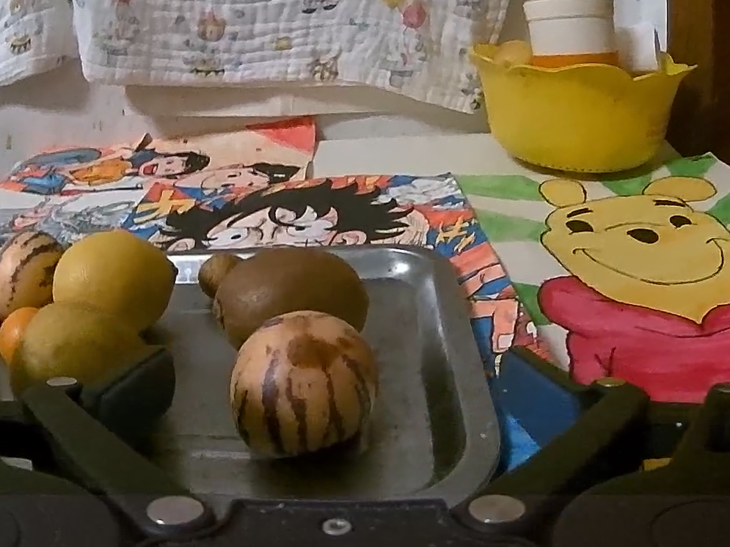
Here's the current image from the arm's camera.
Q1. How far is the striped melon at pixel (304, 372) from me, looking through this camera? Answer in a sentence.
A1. The estimated depth of the striped melon at pixel (304, 372) from the camera is 16.3 cm.

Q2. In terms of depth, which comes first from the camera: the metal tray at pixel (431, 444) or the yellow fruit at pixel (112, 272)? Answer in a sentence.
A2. In the depth comparison of the metal tray at pixel (431, 444) and the yellow fruit at pixel (112, 272), the closer one is the metal tray.

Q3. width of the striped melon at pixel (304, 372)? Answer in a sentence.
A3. A gripper closing on the striped melon at pixel (304, 372) needs an opening of about 4.9 cm.

